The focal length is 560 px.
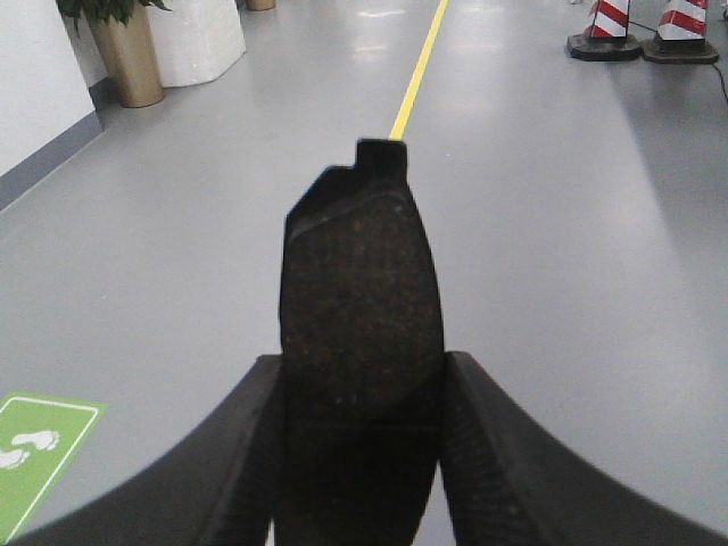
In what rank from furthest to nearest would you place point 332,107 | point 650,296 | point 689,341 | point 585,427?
point 332,107 → point 650,296 → point 689,341 → point 585,427

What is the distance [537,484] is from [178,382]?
59.87 inches

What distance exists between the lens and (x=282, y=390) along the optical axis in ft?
0.391

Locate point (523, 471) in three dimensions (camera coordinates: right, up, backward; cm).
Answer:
(2.3, -3.1, -8.1)

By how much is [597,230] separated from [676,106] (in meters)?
1.197

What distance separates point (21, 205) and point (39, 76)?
1.869 ft

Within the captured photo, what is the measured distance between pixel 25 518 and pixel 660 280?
1742 mm

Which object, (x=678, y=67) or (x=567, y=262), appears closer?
(x=567, y=262)

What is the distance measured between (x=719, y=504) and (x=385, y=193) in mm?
1330

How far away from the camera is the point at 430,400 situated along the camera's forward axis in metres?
0.122

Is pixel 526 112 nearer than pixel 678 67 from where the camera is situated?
Yes

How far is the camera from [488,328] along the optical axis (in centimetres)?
156.5

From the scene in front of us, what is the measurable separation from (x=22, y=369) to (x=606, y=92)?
2762 millimetres

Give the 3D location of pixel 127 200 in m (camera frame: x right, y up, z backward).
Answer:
(-0.957, 0.223, -2.304)

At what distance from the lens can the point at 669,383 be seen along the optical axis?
137.2 cm

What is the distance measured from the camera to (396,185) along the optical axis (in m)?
0.121

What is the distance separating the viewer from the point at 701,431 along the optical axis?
49.62 inches

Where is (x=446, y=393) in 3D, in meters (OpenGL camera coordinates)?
(0.018, -0.029, -0.120)

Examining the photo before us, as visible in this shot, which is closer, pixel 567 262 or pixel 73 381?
pixel 73 381

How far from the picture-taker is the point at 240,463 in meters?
0.084

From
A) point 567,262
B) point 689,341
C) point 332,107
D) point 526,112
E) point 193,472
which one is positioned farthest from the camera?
point 332,107

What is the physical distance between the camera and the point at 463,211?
80.95 inches

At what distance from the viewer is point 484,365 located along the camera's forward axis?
145.6 centimetres
